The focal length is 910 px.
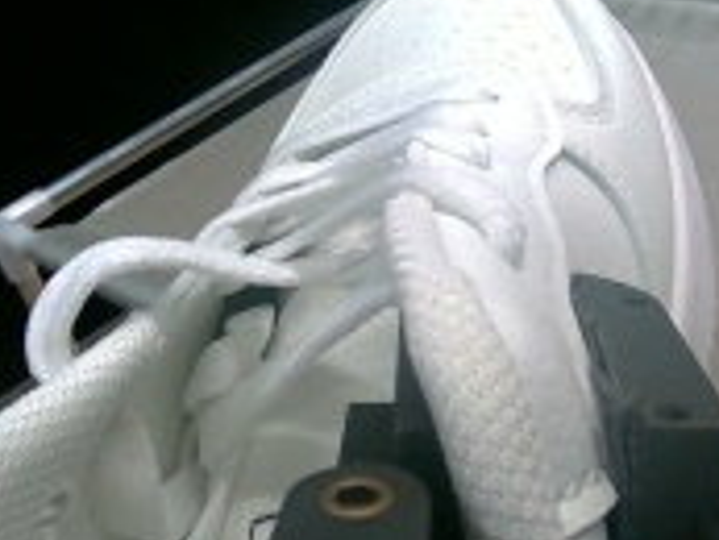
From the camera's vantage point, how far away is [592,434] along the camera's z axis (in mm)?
84

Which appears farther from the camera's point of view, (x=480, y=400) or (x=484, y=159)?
(x=484, y=159)

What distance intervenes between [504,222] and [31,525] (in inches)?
2.44

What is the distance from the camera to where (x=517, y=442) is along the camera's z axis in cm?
7.8

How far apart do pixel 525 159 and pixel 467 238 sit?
3.5 cm

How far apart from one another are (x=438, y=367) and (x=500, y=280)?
0.016 m

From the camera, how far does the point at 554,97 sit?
15.5 cm

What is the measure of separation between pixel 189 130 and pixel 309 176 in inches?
11.36

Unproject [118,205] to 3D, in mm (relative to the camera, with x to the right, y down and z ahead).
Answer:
(-94, -25, 368)

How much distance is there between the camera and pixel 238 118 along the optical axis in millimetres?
412

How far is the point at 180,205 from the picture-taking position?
36.0 cm

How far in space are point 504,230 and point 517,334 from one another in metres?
0.021

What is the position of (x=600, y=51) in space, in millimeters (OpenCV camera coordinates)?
(44, -40, 164)

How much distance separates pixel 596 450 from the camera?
8.2 cm

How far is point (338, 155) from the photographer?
147 millimetres

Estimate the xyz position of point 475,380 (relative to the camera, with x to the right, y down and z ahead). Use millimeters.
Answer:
(11, 10, 81)

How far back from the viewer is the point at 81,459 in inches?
4.09

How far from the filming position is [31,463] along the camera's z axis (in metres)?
0.097

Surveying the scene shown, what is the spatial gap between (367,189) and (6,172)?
49.42 inches
